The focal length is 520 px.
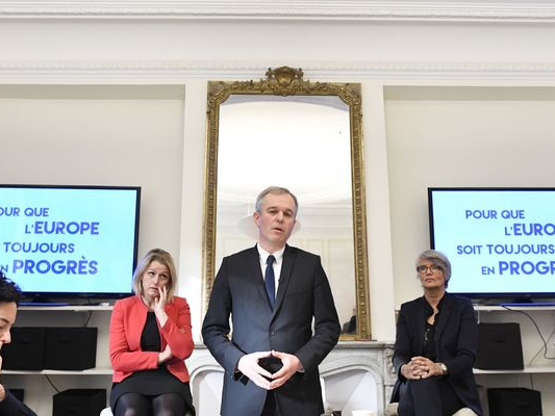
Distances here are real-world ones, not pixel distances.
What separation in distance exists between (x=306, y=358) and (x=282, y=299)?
206mm

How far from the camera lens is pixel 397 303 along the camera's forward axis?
12.7 ft

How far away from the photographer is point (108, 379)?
375cm

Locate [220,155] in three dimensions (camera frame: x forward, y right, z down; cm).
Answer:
(384, -42, -39)

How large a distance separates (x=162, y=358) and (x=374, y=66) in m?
2.72

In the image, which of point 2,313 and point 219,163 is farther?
point 219,163

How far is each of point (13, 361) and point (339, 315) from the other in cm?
217

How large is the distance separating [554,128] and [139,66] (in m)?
3.37

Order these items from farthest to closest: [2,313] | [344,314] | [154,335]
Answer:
[344,314] → [154,335] → [2,313]

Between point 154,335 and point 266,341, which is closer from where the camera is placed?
point 266,341

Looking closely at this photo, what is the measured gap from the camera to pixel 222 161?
383 centimetres

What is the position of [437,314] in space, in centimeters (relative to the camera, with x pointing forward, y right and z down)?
(253, 78, 52)

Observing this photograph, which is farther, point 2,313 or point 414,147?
point 414,147

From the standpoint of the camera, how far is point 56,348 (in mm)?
3417

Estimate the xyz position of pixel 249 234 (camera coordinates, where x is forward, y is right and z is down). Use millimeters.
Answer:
(3702, -200, 189)

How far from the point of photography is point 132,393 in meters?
2.29

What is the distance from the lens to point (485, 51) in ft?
13.3

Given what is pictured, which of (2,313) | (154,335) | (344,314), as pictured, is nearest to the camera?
(2,313)

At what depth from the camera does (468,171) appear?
4.16 m

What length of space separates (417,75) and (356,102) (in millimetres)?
532

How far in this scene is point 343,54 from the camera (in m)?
4.02

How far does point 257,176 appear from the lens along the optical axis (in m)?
3.83

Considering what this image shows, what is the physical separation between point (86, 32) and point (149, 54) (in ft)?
1.70
